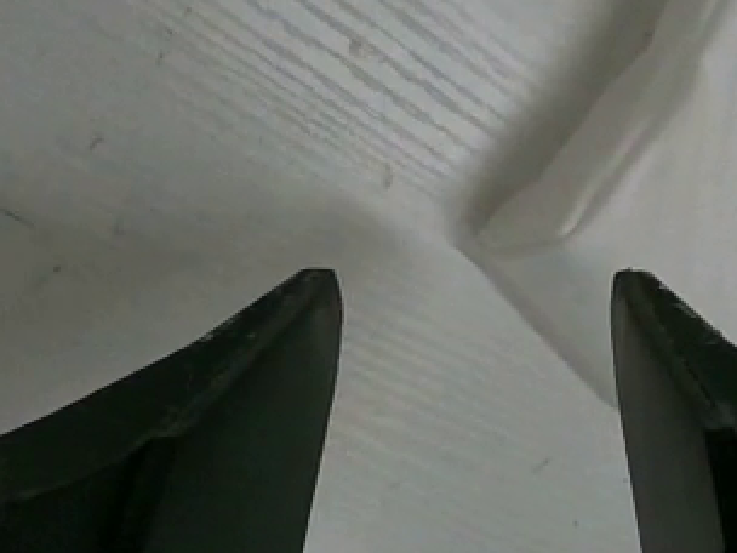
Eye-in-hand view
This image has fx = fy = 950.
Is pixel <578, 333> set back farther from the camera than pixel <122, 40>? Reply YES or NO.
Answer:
YES
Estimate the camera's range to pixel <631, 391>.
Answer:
13.3 cm
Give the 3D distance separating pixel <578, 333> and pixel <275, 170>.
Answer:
7.8 cm
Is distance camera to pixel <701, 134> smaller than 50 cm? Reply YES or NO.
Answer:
YES
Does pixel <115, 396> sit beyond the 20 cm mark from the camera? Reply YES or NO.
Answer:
NO
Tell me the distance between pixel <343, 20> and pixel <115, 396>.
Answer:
8.9 cm
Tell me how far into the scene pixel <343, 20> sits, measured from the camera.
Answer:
16.5 cm
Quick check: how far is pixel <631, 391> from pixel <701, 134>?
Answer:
9.5 cm
